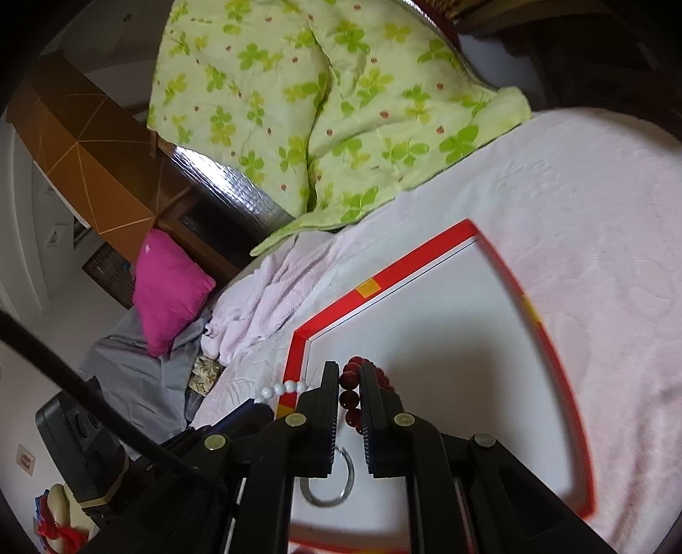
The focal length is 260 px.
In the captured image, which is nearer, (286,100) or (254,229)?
(286,100)

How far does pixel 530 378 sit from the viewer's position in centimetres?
13.8

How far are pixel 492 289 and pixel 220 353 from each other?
25.88 inches

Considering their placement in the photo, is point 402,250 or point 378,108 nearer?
point 402,250

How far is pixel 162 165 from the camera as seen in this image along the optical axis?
0.80 metres

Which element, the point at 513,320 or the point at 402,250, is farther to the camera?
the point at 402,250

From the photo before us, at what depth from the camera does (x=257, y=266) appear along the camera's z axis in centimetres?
67.9

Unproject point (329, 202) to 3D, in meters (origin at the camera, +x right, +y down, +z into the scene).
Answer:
(-0.044, -0.264, 0.668)

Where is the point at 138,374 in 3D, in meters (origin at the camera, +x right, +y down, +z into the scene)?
(-0.703, 0.250, 0.656)

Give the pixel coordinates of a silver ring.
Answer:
[328, 481]

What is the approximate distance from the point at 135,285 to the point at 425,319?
42.14 inches

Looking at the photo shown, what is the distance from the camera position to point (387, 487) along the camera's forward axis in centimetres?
16.0

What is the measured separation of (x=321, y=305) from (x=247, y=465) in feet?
1.23

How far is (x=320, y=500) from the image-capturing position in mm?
186

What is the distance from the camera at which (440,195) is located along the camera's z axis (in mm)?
368

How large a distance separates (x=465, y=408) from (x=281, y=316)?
0.43 m

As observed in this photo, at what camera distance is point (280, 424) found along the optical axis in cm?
7.7

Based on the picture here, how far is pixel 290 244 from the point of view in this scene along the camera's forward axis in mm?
557
